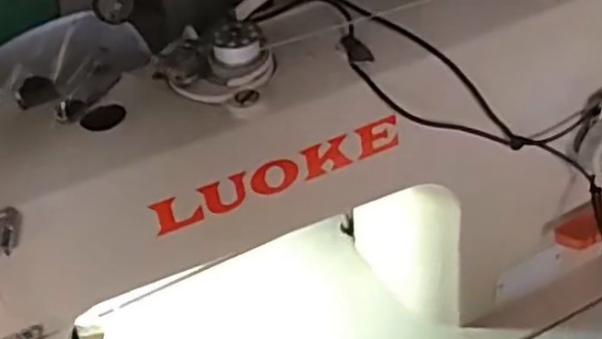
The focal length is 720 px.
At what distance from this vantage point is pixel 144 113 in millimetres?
332

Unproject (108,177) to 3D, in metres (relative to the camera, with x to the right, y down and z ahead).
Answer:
(-0.084, 0.004, 0.310)

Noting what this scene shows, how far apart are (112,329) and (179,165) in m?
0.244

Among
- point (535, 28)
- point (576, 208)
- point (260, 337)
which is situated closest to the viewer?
point (535, 28)

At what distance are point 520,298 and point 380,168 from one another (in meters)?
0.186

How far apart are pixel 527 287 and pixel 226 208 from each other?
0.824 ft

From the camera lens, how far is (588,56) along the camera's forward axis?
0.399m

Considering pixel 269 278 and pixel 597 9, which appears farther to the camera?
pixel 269 278

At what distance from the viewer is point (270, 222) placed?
1.147ft

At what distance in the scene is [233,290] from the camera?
0.545 m

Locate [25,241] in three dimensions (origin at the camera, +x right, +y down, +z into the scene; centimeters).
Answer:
(-11.8, 3.1, 30.2)

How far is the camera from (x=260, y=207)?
0.344 metres

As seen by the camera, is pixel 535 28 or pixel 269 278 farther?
pixel 269 278

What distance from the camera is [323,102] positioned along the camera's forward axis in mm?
340

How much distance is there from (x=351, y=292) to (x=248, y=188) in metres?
0.225

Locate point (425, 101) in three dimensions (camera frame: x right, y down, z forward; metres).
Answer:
(0.061, -0.032, 0.358)

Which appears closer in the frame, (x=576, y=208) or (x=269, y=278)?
(x=576, y=208)

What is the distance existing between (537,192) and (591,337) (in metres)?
0.112

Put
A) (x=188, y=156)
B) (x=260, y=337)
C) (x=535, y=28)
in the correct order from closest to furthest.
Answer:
(x=188, y=156) → (x=535, y=28) → (x=260, y=337)

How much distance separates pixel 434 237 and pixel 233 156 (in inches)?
6.72

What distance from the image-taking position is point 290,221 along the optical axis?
0.355 meters

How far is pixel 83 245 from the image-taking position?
31.6cm

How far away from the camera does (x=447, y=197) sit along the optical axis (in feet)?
1.366
